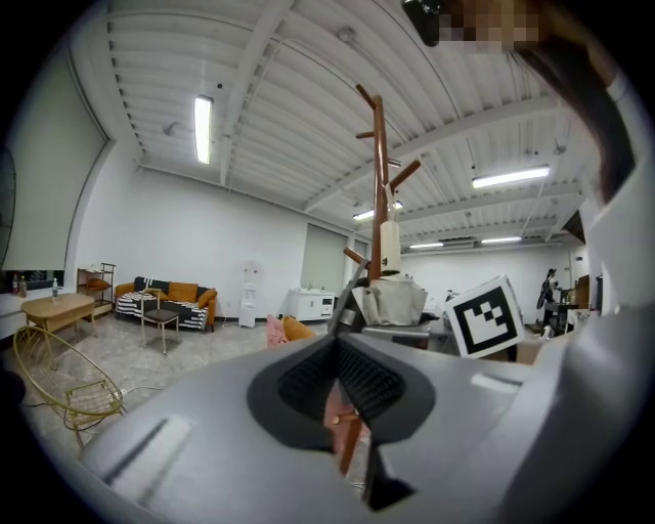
What's the depth of point (449, 253) in this frame, in feet? -> Approx. 13.9 feet
Point (268, 154) nearer to the lens than point (219, 258)? Yes or no? -> Yes
How far does point (288, 146) lie from the point of view of this shot, in feet? -> Approx. 6.2 feet
How far into the scene is point (242, 176), counting from the camera, in feet? -> Approx. 8.4 feet
Camera-to-point (256, 219) range, in feet? -> Approx. 10.0 feet
please estimate depth for point (256, 299)
Report lengths in feet. -> Approx. 8.9 feet
